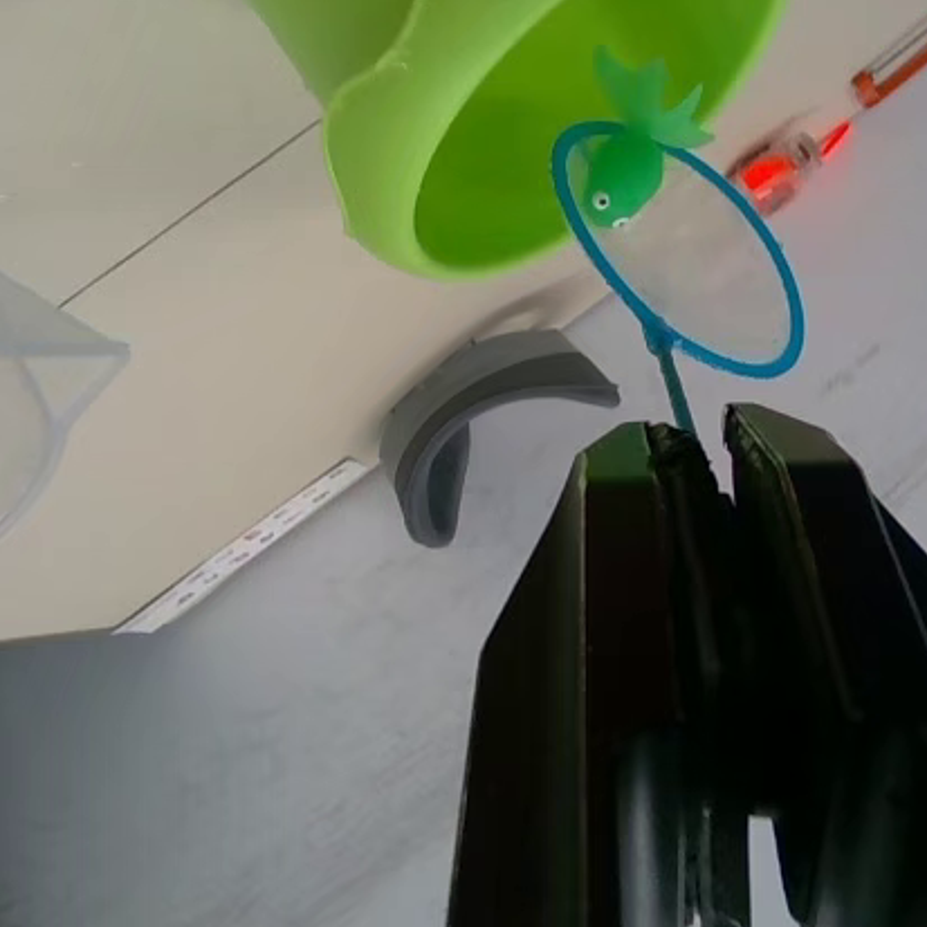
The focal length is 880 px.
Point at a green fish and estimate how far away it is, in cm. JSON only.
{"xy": [625, 167], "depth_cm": 17.1}
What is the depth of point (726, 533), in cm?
7.6
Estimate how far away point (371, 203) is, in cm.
15.7
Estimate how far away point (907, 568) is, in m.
0.067
